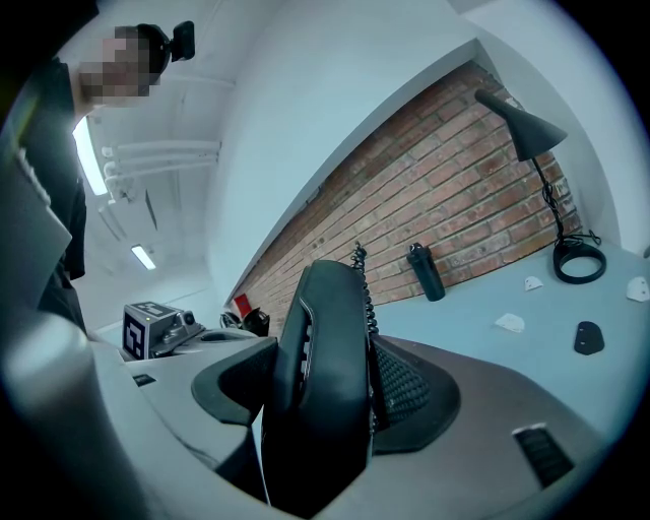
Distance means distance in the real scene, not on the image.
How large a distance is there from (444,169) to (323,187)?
557 millimetres

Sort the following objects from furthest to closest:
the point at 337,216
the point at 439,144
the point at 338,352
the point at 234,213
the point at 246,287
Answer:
the point at 246,287 → the point at 234,213 → the point at 337,216 → the point at 439,144 → the point at 338,352

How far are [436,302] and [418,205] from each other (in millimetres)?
357

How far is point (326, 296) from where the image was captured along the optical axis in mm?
106

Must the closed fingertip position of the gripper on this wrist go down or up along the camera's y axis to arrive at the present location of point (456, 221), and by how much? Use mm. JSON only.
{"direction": "up", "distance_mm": 182}

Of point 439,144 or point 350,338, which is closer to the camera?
point 350,338

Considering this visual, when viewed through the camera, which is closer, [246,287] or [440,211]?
[440,211]

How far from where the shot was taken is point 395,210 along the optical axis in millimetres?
566

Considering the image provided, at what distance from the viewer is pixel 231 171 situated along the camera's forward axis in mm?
1217

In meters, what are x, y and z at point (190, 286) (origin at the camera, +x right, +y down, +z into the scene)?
(-3.853, 0.807, 3.570)

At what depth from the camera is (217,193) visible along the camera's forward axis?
163.2 centimetres

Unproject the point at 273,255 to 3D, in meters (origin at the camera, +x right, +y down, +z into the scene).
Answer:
(-0.437, -0.031, 1.297)

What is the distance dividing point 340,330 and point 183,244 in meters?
4.53

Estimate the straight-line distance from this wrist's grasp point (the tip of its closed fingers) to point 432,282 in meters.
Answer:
0.52

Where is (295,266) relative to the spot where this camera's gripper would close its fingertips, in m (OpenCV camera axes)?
(-0.207, 0.003, 1.013)

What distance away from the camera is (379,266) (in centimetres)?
68.1

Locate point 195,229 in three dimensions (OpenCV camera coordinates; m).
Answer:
(-2.857, -0.669, 2.796)

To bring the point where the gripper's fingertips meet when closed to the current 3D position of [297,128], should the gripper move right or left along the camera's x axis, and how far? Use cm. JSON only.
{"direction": "left", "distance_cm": 12.1}

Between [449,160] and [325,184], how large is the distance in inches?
22.16

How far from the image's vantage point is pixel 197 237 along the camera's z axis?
10.138 ft

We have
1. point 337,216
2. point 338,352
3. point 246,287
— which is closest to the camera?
point 338,352

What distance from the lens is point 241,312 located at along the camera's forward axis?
2120mm

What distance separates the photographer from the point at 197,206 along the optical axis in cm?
230.5

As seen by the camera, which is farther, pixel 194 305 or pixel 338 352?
pixel 194 305

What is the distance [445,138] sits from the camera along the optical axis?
0.36 metres

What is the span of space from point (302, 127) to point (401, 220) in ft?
2.02

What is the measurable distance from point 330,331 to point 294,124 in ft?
2.90
